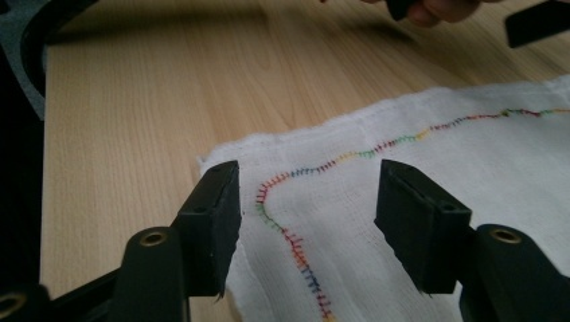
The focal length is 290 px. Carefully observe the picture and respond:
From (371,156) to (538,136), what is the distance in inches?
4.35

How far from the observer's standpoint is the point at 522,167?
0.165m

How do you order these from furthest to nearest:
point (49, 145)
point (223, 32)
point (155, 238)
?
point (223, 32), point (49, 145), point (155, 238)

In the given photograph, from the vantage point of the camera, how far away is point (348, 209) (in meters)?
0.143

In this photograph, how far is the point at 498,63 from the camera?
0.210 meters

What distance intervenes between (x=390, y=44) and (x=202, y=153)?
15.5 centimetres

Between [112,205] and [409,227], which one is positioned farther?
[112,205]

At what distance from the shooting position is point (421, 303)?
123mm

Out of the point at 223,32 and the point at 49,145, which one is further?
the point at 223,32

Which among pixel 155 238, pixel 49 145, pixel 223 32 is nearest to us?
pixel 155 238

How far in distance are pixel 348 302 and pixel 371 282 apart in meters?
0.014

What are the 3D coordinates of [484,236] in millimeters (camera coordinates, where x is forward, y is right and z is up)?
(63, 43, -16)

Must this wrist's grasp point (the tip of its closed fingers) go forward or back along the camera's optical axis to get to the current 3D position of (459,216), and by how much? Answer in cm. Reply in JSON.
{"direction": "back", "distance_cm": 4.7}

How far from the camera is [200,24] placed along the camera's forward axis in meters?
0.205

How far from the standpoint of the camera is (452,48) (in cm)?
21.5

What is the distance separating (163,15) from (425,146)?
197mm

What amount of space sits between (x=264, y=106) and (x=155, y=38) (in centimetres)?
9.3

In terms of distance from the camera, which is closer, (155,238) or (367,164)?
(155,238)

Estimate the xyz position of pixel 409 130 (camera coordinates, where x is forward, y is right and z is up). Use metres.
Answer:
(0.171, 0.073, 0.018)

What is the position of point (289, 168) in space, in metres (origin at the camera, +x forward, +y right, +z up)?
(0.152, 0.003, -0.004)

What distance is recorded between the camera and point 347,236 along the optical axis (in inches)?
5.36

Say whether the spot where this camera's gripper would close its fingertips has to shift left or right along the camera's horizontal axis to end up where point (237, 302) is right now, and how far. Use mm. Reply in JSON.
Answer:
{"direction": "left", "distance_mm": 28}

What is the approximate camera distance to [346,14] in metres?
0.225

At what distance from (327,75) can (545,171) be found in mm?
137

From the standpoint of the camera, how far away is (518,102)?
0.192 m

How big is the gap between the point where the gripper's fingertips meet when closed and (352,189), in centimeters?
4.6

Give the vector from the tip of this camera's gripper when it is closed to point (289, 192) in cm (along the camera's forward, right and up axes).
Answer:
(3.3, -0.6, -0.9)
